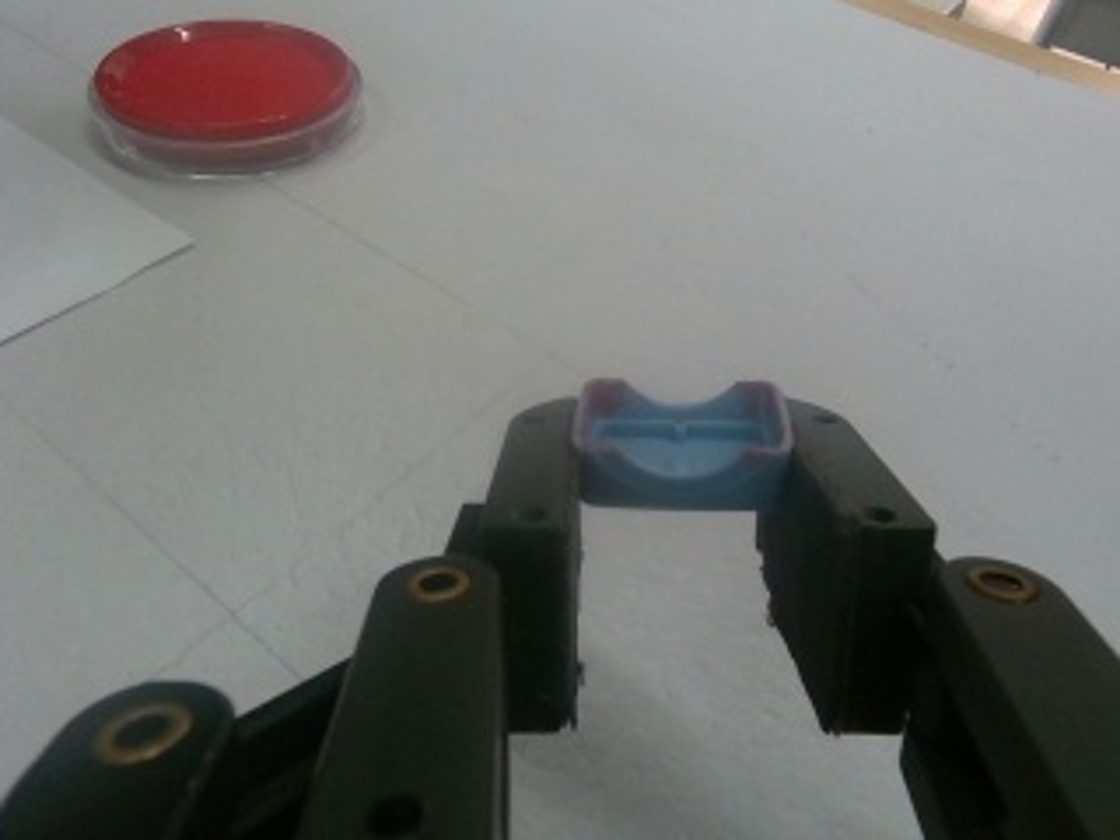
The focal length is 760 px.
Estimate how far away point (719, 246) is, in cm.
23.0
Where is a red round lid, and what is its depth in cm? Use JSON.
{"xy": [211, 78], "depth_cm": 23.9}
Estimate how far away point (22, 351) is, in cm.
17.4
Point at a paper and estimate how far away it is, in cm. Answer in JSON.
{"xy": [8, 236], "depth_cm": 19.9}
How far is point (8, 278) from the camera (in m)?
0.189
